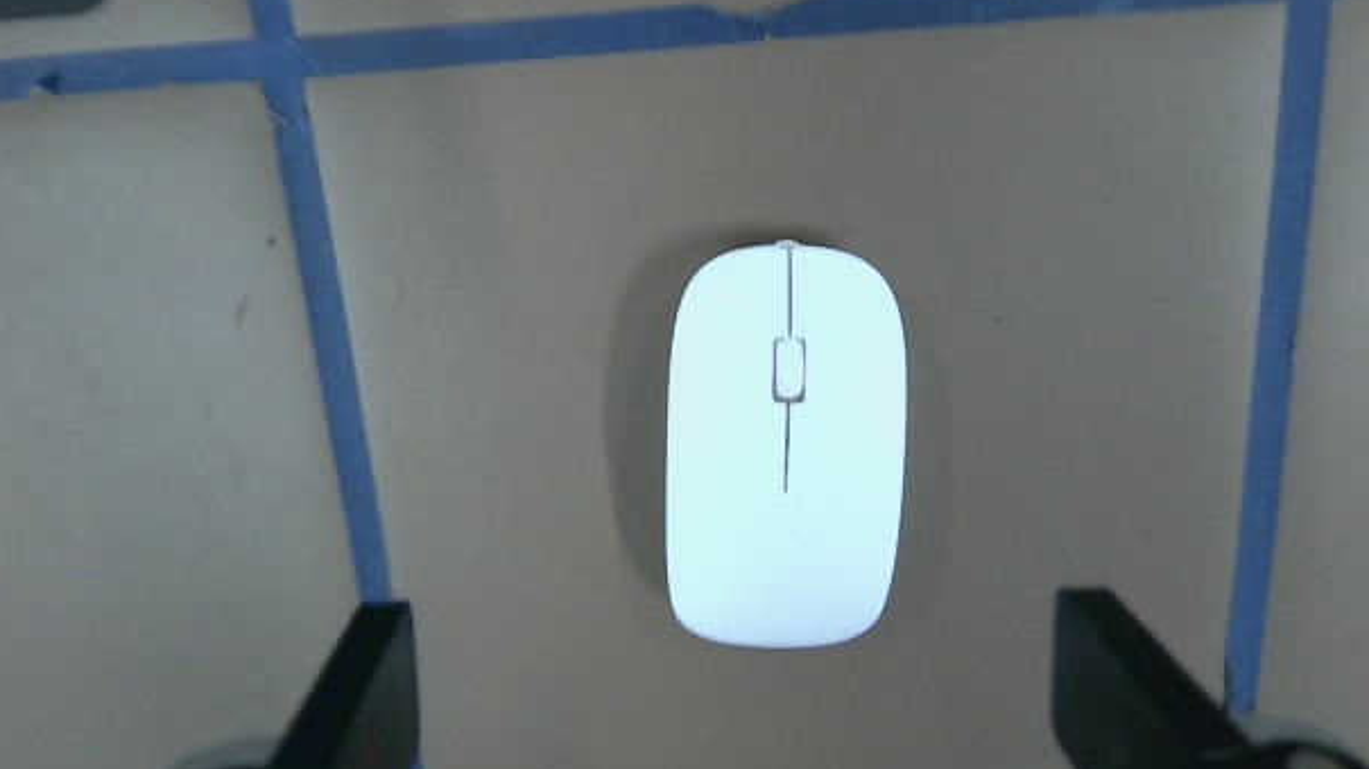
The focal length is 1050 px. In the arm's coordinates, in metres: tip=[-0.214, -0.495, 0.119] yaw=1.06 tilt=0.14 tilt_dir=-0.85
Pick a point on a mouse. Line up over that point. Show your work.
Mouse: at (786, 446)
Spot straight below the gripper: (718, 385)
Gap right in the image ≈ 0.016 m
Gap up in the image ≈ -0.015 m
Image right, in the arm's axes = (cos(yaw), sin(yaw)) = (cos(1.06), sin(1.06)) = (0.489, 0.872)
Image up, in the arm's axes = (-sin(yaw), cos(yaw)) = (-0.872, 0.489)
Move = gap right × image right + gap up × image up = 0.016 × (0.489, 0.872) + (-0.015) × (-0.872, 0.489) = (0.021, 0.007) m
New position = tip + move = (-0.214, -0.495) + (0.021, 0.007) = (-0.193, -0.488) m
Distance to move = √(0.021² + 0.007²) = 0.022 m
Lined up before the move (within 0.02 m)? 0.022 ≥ 0.02, so no
